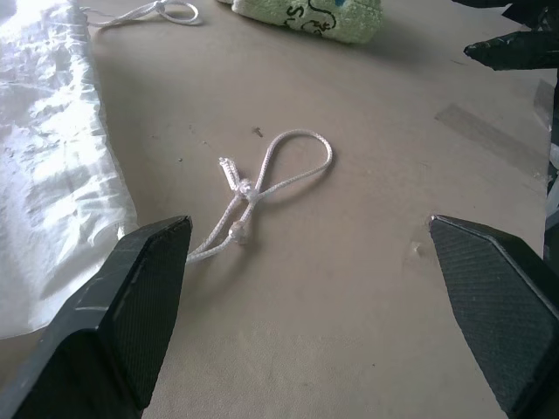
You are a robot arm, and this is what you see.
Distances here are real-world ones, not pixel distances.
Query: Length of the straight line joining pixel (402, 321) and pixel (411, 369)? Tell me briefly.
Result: Best guess: 2.0 centimetres.
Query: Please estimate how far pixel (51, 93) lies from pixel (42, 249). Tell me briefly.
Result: The distance is about 8.7 centimetres.
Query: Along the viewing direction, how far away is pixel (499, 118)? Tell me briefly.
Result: Maybe 31.1 centimetres.
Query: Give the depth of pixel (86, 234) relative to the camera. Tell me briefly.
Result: It's 12.6 centimetres away.
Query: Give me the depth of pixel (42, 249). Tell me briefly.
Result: The depth is 12.1 centimetres.
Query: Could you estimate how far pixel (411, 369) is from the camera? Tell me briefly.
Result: I'd estimate 13.5 centimetres.
